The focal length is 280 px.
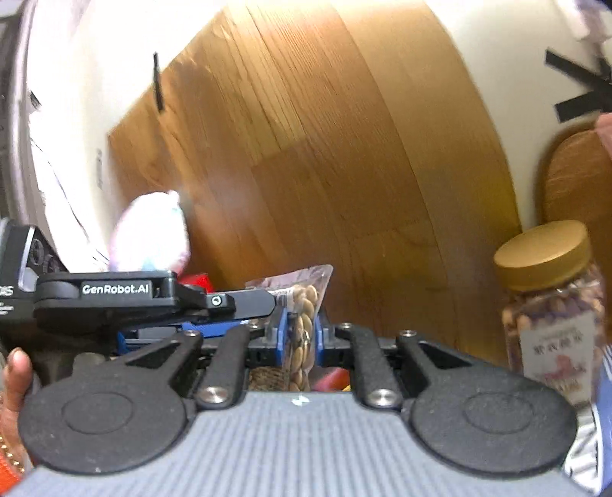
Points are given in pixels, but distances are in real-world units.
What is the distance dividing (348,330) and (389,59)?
0.241 meters

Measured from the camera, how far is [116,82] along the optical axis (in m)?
0.439

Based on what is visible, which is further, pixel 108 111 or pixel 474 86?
pixel 108 111

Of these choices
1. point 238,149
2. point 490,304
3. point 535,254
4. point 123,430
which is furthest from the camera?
point 238,149

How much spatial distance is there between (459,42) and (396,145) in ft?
0.414

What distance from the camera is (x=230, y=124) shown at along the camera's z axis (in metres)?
0.329

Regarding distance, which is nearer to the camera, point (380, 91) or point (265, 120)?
point (380, 91)

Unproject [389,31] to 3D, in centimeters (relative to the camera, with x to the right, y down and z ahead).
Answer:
(8.7, -20.0, 20.0)

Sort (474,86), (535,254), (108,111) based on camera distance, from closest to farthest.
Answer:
1. (535,254)
2. (474,86)
3. (108,111)

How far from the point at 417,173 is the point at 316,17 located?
195mm

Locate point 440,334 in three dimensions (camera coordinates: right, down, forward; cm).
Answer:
(16.7, 10.5, 28.9)

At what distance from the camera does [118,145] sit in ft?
1.605

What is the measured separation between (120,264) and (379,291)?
0.340 meters

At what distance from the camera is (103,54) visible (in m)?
0.430

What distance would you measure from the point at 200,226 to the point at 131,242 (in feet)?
0.390

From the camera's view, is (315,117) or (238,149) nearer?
(315,117)

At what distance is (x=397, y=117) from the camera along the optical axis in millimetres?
230

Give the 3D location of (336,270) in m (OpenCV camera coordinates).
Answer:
(0.046, 0.030, 0.332)

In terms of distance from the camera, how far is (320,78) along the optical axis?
0.822 ft

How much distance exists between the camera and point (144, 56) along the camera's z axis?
37.9cm

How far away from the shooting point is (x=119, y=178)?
0.529 metres

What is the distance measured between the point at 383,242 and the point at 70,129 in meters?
0.898

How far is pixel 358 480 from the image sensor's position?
33 mm
